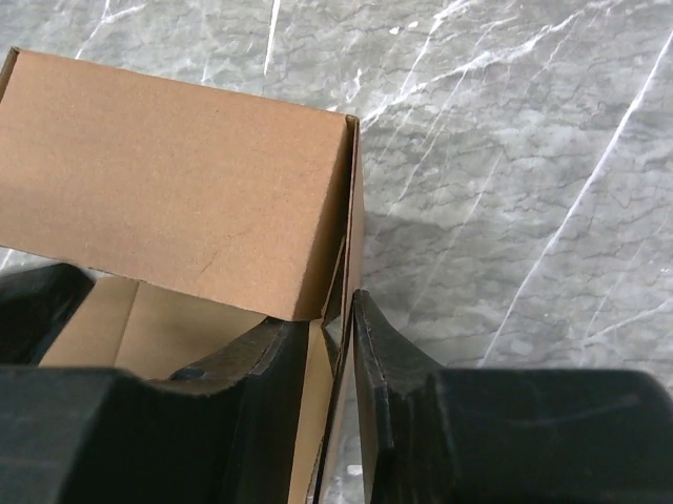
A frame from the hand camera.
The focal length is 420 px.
Input: Measure the gap from the fingertips to the box at pixel 216,198. Give it in centimeters. Roughly is fine. Don't use digits.
Output: six centimetres
